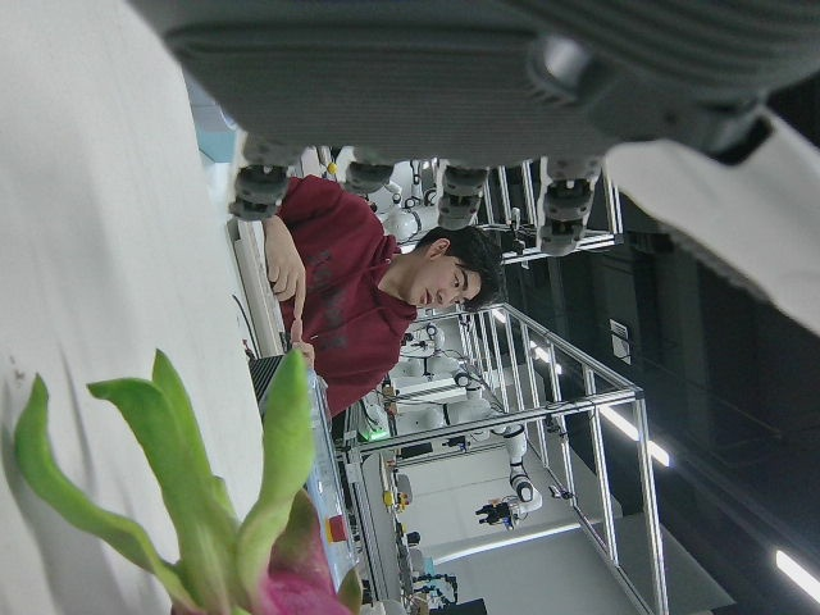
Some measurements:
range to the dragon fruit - 0.250 metres
